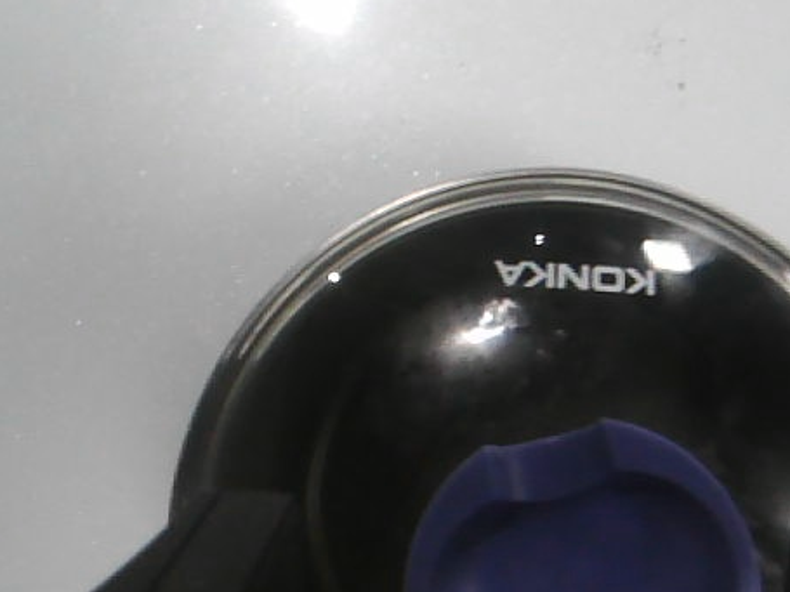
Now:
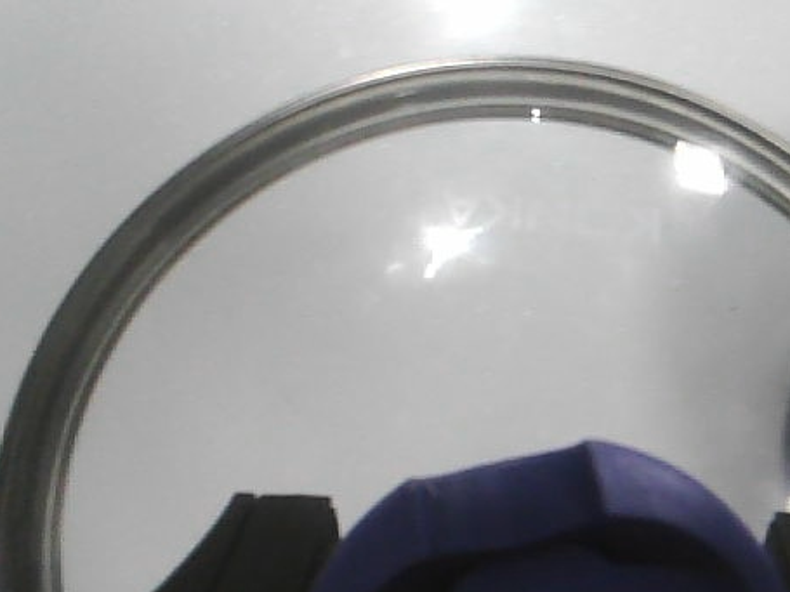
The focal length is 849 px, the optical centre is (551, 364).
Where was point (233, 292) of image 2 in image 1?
out of view
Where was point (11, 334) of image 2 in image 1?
out of view
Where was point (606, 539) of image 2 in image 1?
on the gripper
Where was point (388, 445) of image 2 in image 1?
out of view
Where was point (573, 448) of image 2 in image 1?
on the gripper
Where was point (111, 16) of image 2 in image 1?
out of view
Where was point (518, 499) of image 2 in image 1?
on the gripper
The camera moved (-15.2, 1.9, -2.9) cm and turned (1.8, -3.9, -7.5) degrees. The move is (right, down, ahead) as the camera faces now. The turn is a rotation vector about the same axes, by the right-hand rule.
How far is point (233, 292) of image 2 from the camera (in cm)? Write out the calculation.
In image 1: out of view, so can't triangulate
Estimated depth ~ 31.6 cm
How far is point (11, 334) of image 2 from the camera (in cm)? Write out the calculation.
In image 1: out of view, so can't triangulate
Estimated depth ~ 31.3 cm
